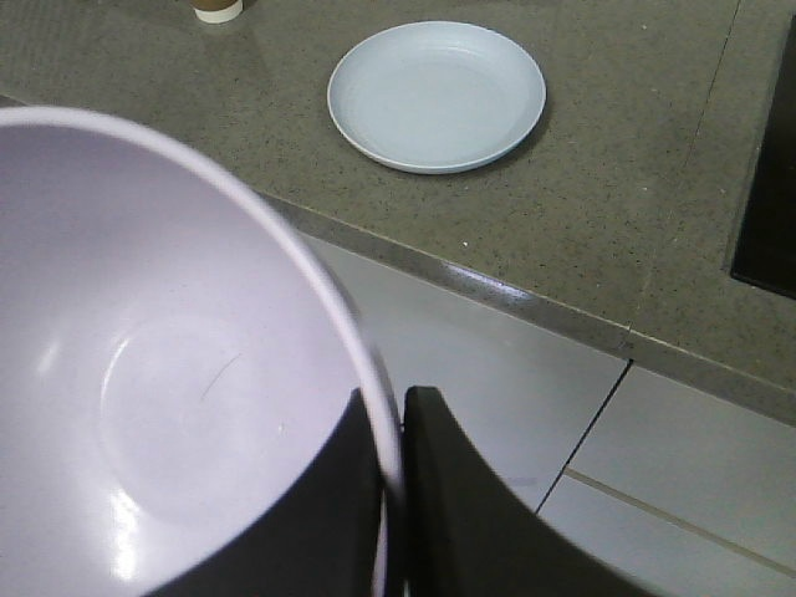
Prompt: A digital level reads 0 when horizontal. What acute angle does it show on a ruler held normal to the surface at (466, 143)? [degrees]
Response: 87°

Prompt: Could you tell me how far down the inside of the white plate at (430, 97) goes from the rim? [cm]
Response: 2.3cm

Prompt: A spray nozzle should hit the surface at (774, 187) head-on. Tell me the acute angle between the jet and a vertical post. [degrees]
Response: 1°

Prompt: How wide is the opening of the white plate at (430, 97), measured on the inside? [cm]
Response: 21.2cm

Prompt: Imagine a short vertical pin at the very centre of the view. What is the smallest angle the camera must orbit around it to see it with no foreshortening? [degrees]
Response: 58°

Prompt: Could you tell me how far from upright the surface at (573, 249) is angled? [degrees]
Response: 90°

